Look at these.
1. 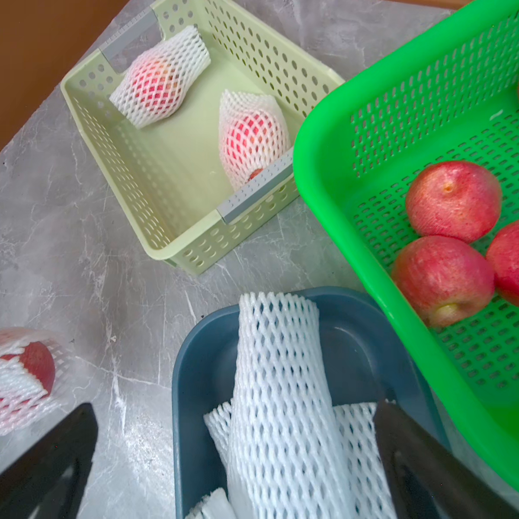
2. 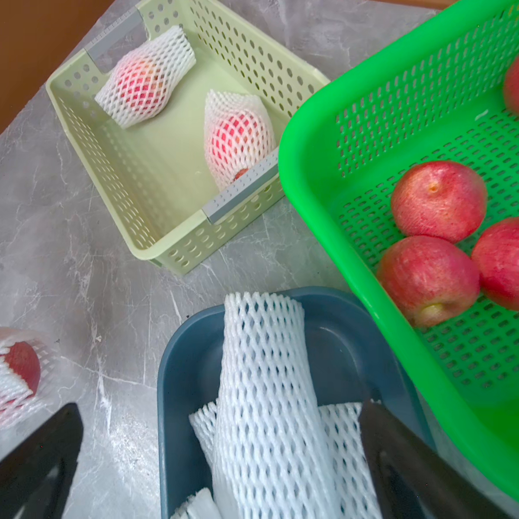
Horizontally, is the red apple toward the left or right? Right
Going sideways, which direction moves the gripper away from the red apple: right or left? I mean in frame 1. Left
